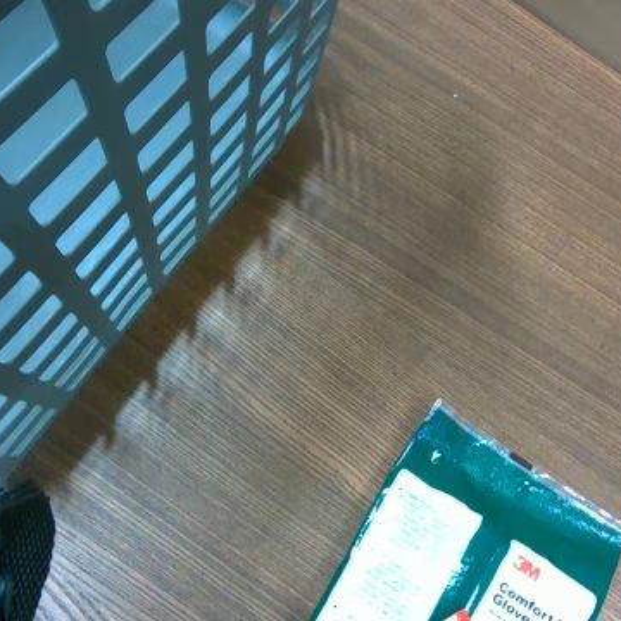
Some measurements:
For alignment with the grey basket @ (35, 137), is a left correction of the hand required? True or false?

true

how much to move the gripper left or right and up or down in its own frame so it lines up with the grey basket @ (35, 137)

Go 7.2 cm to the left and 5.2 cm up.

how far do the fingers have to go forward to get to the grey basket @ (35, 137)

Still 6.4 cm.

